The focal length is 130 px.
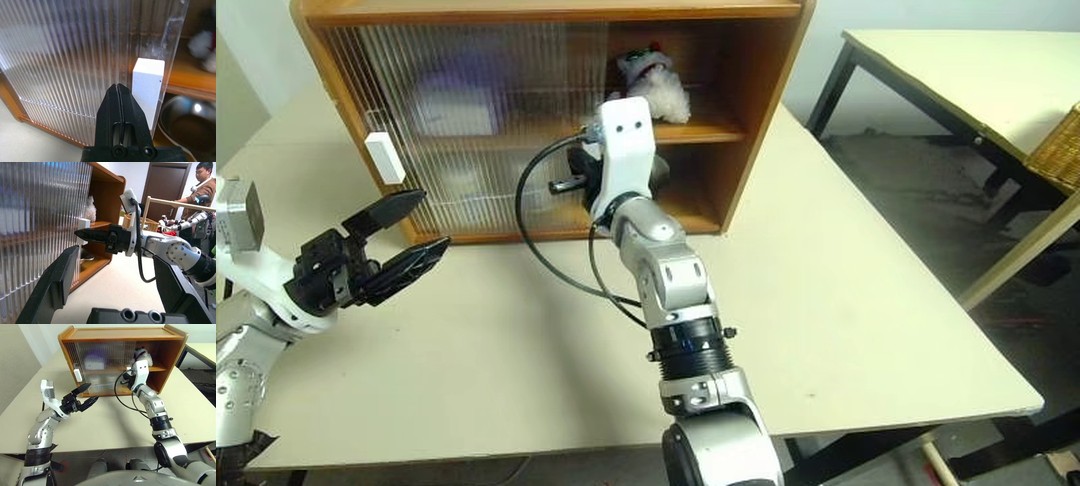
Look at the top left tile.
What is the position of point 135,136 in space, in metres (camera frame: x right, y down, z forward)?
(0.014, 0.028, 0.066)

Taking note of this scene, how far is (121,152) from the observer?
60 mm

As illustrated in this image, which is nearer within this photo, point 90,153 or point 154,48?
point 90,153

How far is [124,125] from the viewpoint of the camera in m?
0.07

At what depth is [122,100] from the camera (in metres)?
0.08

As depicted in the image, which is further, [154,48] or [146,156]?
[154,48]

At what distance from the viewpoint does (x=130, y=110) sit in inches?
3.03

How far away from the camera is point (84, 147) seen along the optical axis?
0.06 meters

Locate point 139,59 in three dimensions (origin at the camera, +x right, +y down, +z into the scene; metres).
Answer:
(0.028, -0.018, 0.112)

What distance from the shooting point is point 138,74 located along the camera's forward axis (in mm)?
98

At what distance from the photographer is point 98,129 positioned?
6.9cm

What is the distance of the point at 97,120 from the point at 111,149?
18mm

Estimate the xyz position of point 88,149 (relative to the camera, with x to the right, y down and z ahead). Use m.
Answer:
(-0.008, 0.032, 0.061)

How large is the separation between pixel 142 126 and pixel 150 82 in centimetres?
3.8

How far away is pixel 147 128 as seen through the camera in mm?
68

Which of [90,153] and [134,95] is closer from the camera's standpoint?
[90,153]

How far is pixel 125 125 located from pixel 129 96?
0.084ft

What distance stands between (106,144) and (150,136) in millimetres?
23

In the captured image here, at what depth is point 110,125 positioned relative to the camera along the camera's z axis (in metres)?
0.07

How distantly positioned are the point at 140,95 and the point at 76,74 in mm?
132
